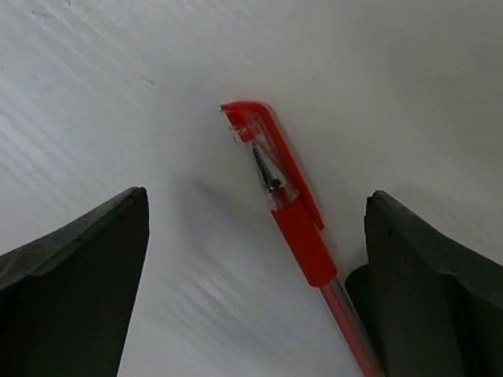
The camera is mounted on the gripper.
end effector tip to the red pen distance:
24mm
